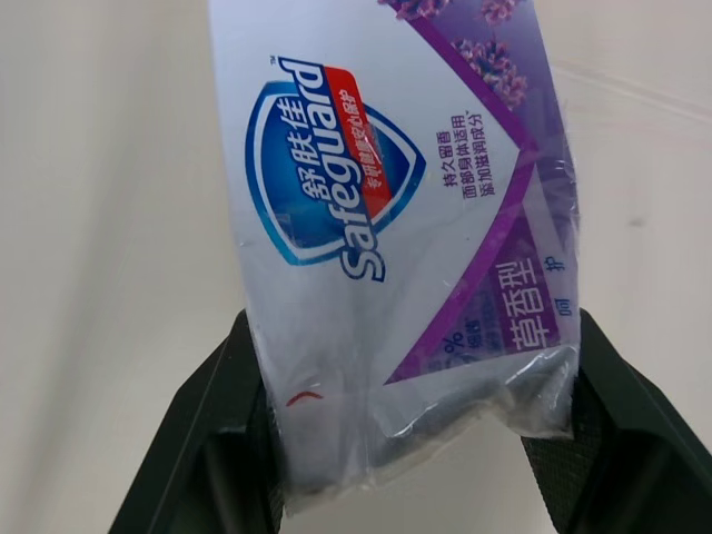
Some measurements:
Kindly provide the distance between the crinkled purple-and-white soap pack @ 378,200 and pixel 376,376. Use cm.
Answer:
Straight line: 2.7 centimeters.
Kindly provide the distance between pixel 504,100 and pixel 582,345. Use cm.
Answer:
Straight line: 4.3 centimeters.
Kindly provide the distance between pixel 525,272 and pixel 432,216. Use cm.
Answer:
Straight line: 1.7 centimeters.
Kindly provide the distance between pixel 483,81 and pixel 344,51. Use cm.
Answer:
Straight line: 2.4 centimeters.
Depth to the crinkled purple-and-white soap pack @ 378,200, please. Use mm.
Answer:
It's about 69 millimeters away.
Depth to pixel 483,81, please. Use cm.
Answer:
It's roughly 7.4 centimeters from the lens.
